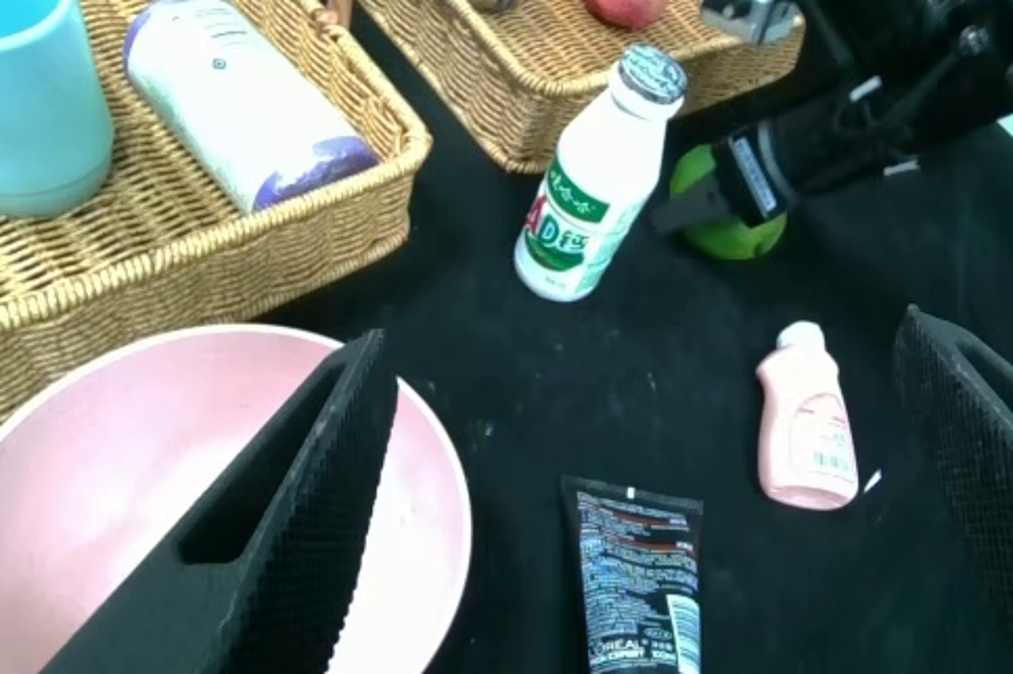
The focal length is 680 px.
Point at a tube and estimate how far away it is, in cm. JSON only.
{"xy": [633, 526], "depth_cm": 31.9}
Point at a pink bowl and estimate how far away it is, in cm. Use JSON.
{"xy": [103, 459], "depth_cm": 23.5}
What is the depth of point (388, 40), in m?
0.433
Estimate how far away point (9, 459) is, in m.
0.203
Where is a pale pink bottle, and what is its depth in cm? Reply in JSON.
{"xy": [808, 472], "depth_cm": 35.4}
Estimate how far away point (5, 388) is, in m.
0.244
